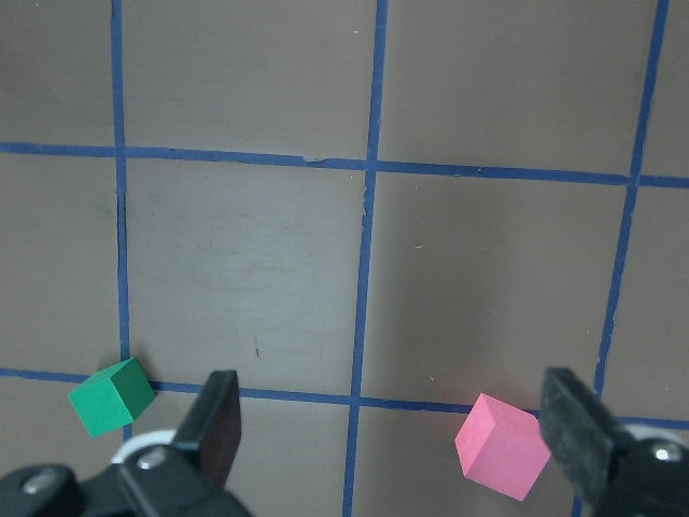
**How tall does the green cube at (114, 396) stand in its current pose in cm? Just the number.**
5.0

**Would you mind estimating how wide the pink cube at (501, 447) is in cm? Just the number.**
8.1

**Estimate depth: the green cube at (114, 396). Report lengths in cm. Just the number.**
46.9

